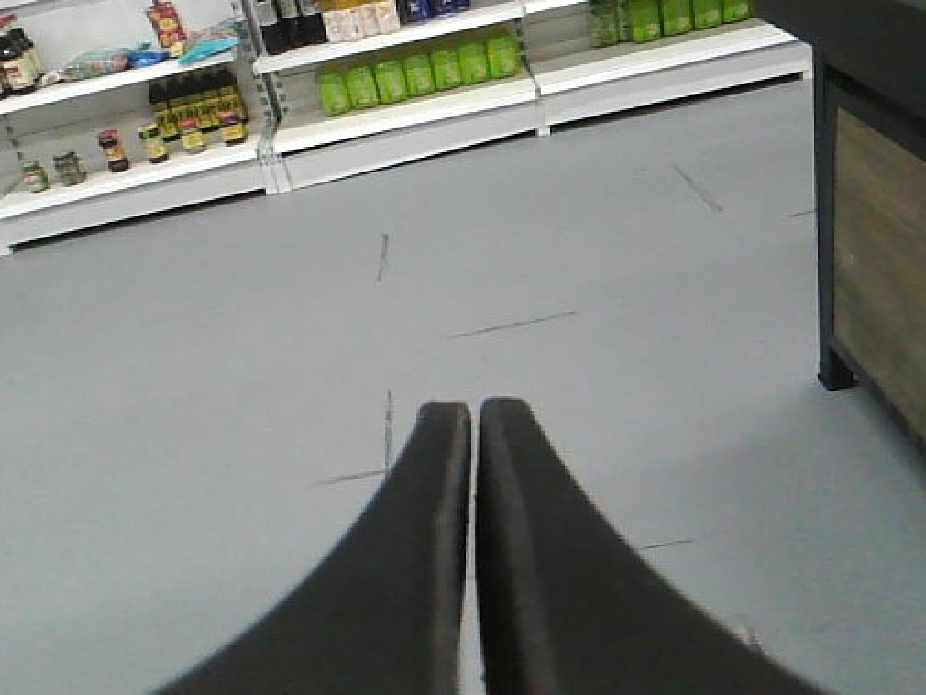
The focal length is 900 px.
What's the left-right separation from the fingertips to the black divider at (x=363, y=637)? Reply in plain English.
About 8 mm to the left, I think.
